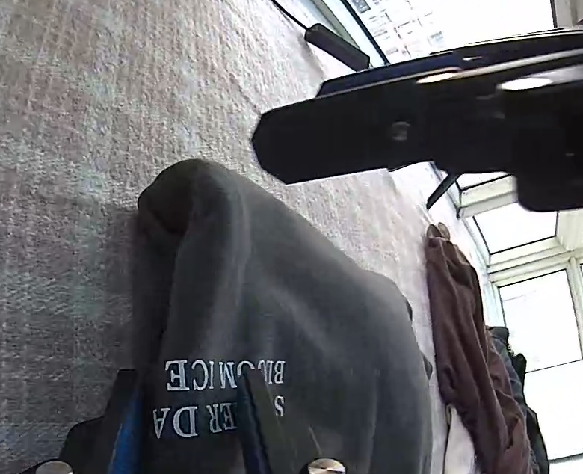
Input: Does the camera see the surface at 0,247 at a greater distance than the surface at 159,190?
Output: nope
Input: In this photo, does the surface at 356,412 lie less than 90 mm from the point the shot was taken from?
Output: nope
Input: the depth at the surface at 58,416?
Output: The depth is 120 mm.
